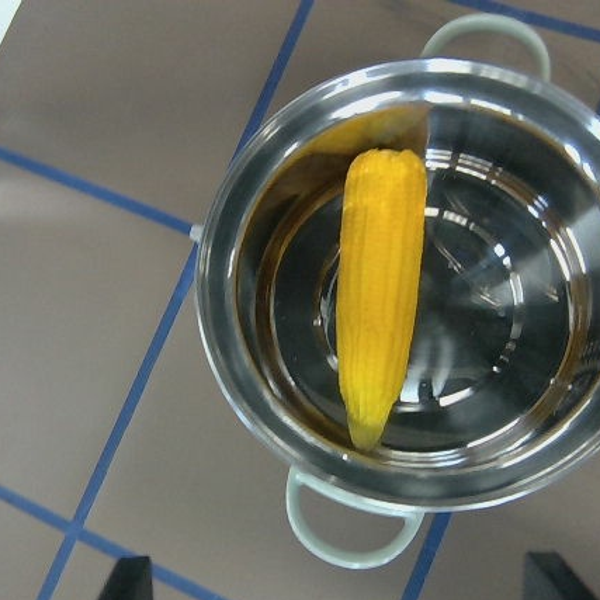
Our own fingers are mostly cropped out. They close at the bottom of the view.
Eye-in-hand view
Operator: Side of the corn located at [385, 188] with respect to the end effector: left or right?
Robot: right
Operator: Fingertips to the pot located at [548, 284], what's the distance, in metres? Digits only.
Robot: 0.297
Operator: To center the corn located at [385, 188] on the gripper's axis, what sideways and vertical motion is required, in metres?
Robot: right by 0.048, up by 0.122
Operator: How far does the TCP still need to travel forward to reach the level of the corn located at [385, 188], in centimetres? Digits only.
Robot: 23.3
